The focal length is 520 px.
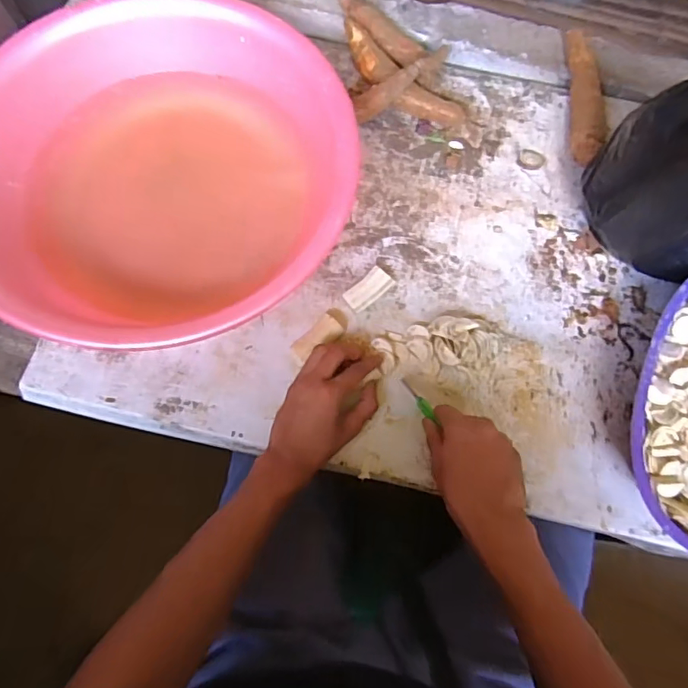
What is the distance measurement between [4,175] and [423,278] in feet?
1.61

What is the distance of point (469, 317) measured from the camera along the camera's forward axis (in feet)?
1.95

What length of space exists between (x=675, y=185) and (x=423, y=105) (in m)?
0.32

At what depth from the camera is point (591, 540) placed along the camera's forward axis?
0.59 meters

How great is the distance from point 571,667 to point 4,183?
71.0 cm

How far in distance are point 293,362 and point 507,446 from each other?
0.796ft

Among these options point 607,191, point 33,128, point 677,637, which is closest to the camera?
point 607,191

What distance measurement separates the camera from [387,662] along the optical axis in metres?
0.46

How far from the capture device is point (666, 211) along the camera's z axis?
18.38 inches

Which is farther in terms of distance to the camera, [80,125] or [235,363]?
[80,125]

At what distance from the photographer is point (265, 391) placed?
57.3 cm

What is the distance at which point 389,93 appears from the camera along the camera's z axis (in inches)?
25.17

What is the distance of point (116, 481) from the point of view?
1286mm

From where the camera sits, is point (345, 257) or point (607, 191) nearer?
point (607, 191)

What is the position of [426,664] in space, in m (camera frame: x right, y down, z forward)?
(0.074, 0.284, 0.463)

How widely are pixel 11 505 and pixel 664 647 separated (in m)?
1.57

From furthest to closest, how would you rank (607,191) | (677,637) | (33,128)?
(677,637) > (33,128) > (607,191)

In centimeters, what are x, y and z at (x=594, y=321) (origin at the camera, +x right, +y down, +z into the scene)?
(29.3, -2.7, 59.4)

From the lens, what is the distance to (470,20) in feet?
2.31

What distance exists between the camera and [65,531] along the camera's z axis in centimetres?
123.1

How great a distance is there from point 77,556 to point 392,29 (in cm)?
125.2

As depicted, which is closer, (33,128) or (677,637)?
(33,128)

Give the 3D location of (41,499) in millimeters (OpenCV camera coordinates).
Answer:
(-697, 359, 1233)
